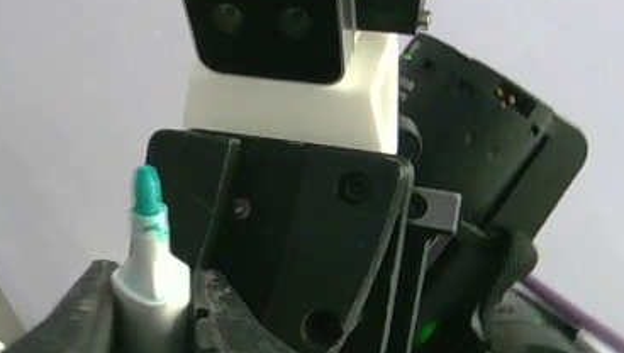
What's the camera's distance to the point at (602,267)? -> 28 in
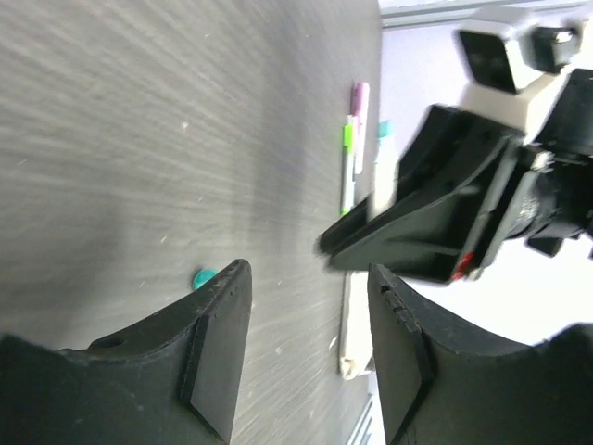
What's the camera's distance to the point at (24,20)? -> 5 in
